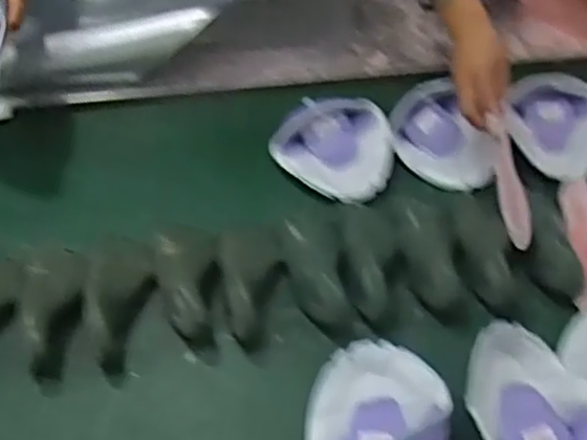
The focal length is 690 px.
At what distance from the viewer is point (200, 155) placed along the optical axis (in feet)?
3.740

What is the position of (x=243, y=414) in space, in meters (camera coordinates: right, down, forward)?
(-0.057, 0.221, 0.795)

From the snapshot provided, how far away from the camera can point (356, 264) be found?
2.839 feet

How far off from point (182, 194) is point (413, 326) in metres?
0.433

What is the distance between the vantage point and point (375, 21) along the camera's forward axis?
1239mm

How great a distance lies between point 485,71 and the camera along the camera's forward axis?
93.8cm

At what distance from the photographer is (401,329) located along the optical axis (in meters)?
0.872

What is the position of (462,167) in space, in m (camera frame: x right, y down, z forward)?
(0.251, -0.078, 1.018)

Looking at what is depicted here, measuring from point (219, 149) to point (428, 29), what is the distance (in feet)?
1.434

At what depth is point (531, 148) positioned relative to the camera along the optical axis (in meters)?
1.025

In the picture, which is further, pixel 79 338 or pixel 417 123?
pixel 417 123

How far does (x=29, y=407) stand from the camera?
80.0 cm

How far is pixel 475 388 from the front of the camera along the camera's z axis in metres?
0.736

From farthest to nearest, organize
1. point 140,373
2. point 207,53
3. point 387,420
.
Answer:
point 207,53, point 140,373, point 387,420

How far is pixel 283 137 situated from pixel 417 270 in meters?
0.298

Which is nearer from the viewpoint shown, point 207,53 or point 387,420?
point 387,420

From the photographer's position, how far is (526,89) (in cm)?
103.5

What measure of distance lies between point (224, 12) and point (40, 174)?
0.378m

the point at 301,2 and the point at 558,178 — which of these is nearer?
the point at 558,178

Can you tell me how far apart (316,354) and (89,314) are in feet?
0.877

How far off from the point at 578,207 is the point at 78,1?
0.951m

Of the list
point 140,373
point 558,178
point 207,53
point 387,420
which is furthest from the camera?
point 207,53

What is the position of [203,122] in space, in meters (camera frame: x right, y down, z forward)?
(-0.149, -0.164, 1.168)
